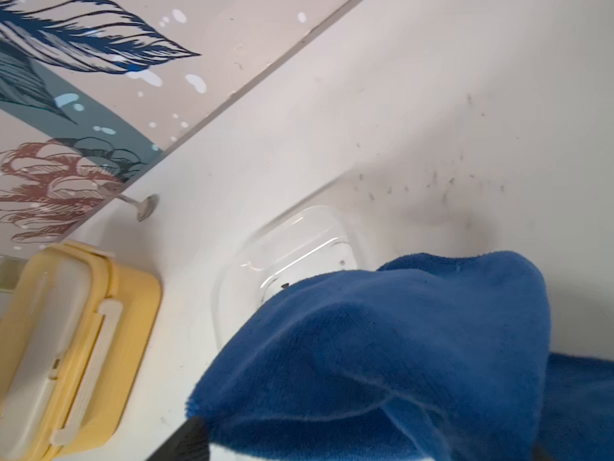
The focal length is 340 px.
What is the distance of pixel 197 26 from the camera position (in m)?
0.44

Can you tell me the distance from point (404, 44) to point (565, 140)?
0.606ft

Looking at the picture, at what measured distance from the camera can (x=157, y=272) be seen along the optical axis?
44.0cm

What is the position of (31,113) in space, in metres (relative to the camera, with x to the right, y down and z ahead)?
(-0.348, -0.138, 0.479)

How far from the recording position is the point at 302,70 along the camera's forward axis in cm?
41.5

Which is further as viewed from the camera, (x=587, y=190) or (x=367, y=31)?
(x=367, y=31)

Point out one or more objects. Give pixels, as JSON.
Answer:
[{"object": "blue cloth", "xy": [409, 350]}]

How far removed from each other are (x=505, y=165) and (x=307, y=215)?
18.5cm

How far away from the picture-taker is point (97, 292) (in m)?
0.35

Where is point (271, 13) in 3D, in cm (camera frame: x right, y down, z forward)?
(-4.1, -25.6, 44.2)

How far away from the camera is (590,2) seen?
0.26 m

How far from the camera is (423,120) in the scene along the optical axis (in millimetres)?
309

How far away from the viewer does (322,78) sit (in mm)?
393

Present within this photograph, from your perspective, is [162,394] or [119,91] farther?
[119,91]

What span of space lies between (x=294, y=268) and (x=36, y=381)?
0.26 metres

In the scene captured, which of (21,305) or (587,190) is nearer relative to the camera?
(587,190)

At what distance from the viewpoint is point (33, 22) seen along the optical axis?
40.9 cm

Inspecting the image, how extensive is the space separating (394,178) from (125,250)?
37.8 centimetres
